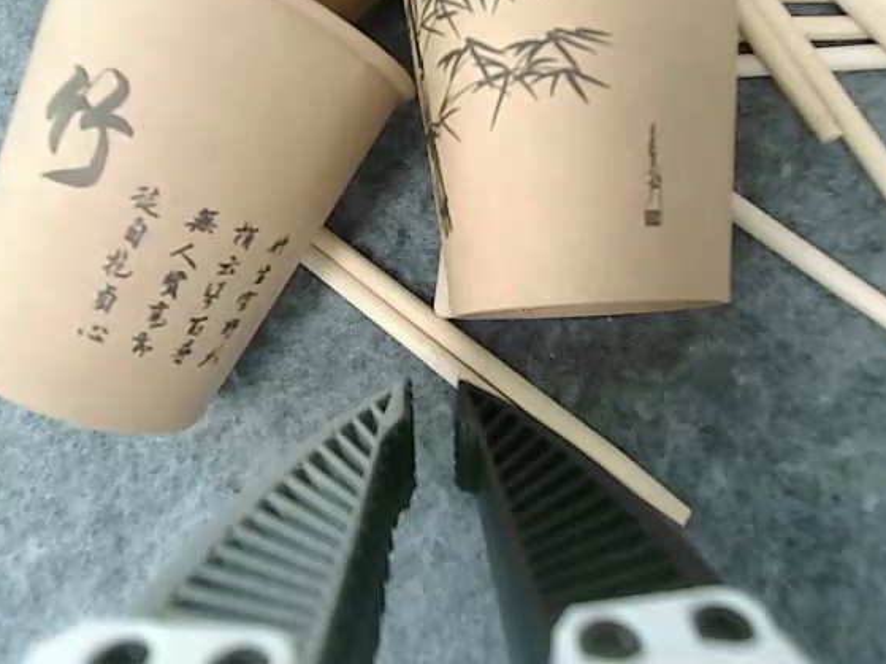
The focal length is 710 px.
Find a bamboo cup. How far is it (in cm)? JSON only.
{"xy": [579, 108], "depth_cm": 11.5}
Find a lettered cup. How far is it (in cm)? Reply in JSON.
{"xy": [171, 173], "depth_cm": 12.4}
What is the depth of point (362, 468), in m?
0.106
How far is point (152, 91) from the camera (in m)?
0.121
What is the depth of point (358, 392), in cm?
17.0
